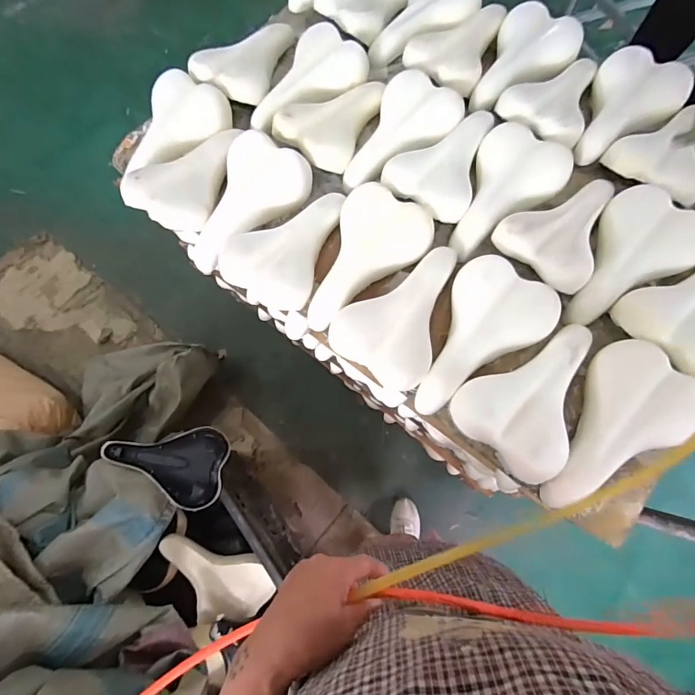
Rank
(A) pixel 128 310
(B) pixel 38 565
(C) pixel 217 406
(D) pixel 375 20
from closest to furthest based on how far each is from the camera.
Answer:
(B) pixel 38 565 < (D) pixel 375 20 < (C) pixel 217 406 < (A) pixel 128 310

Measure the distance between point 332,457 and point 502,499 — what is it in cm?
53.4

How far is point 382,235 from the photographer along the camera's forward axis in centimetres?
63.2

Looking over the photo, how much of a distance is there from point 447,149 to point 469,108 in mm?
169

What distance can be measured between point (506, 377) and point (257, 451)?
96.4 centimetres

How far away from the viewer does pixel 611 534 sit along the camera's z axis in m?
0.532

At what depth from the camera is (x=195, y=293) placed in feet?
4.514

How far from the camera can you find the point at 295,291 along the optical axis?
25.58 inches

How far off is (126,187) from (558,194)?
2.483 feet

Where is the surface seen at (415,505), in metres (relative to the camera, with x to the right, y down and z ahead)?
(0.208, 0.486, 1.203)

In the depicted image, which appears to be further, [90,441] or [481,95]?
[90,441]

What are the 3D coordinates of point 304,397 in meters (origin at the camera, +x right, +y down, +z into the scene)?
(-0.144, 0.171, 1.330)

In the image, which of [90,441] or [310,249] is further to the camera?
[90,441]

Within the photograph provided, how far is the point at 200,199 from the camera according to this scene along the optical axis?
692mm

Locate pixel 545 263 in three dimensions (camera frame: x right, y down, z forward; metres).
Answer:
(0.300, -0.127, 0.596)

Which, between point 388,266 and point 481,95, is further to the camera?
point 481,95

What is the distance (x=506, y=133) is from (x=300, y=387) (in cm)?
93.1

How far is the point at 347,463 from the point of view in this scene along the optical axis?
4.218 ft

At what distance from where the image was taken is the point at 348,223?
2.133ft

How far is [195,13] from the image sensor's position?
202.4 cm

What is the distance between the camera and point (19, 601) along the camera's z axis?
25.61 inches

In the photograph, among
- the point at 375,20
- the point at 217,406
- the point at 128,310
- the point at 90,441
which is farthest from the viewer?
the point at 128,310

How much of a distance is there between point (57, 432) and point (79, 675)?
0.764m
